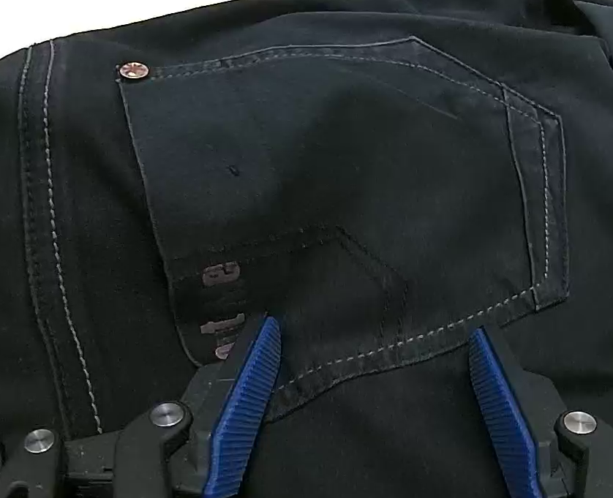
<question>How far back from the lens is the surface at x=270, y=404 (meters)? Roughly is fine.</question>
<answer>The camera is 0.11 meters from the surface at x=270, y=404.</answer>
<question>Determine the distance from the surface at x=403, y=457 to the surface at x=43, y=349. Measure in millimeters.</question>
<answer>About 100 millimeters.</answer>
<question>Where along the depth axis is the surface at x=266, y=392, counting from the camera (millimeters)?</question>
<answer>Approximately 105 millimeters.</answer>
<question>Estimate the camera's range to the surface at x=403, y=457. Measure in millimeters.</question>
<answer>Depth: 105 millimeters.</answer>
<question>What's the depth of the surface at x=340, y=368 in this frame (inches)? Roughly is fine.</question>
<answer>5 inches from the camera.</answer>
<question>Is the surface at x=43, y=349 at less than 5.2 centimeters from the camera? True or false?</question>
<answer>false</answer>
